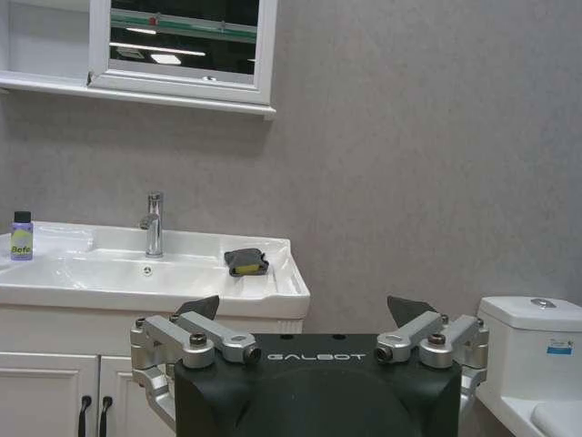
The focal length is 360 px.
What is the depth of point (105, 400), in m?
0.677
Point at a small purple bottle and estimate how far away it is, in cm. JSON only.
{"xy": [23, 237], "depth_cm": 86.9}
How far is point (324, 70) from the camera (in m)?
1.080
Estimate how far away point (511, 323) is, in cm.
107.5
